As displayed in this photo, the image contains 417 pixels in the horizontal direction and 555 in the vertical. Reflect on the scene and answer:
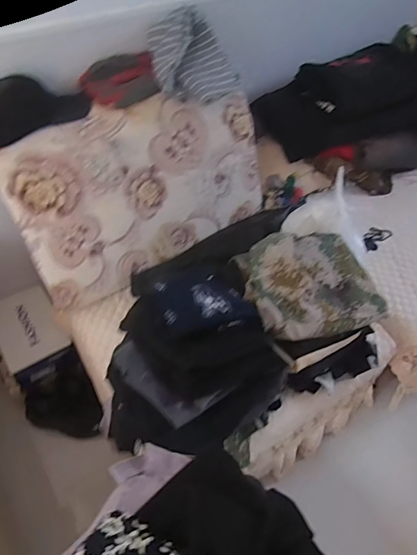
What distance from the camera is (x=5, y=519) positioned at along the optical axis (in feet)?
3.679

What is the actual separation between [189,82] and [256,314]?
641mm

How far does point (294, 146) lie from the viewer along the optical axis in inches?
55.91

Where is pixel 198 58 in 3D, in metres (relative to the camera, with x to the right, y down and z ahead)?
(-0.026, -0.557, 1.029)

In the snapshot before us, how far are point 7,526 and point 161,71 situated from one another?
4.206ft

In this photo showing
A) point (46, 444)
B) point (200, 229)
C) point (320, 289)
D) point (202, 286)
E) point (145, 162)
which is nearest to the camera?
point (202, 286)

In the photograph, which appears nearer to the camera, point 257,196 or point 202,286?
point 202,286

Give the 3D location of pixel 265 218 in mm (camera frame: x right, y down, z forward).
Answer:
(170, -177, 1222)

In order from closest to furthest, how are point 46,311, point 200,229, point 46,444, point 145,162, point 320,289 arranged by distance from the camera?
point 320,289
point 145,162
point 200,229
point 46,311
point 46,444

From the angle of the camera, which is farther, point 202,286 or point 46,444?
point 46,444

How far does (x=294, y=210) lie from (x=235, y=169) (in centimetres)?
21.3

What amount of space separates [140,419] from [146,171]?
0.617 m

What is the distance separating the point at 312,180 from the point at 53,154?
2.820 feet

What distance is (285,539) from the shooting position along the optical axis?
0.970 feet

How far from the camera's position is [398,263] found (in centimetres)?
124.6

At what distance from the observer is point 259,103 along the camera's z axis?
1.391 meters

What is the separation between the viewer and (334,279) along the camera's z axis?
947 millimetres

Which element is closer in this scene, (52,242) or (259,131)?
(52,242)

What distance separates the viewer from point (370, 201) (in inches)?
55.45

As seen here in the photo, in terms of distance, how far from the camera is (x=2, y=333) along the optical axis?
1251mm

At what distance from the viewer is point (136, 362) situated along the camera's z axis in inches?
30.17

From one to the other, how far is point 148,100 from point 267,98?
20.07 inches

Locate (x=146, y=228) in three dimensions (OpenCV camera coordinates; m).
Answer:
(-0.168, -0.135, 1.111)
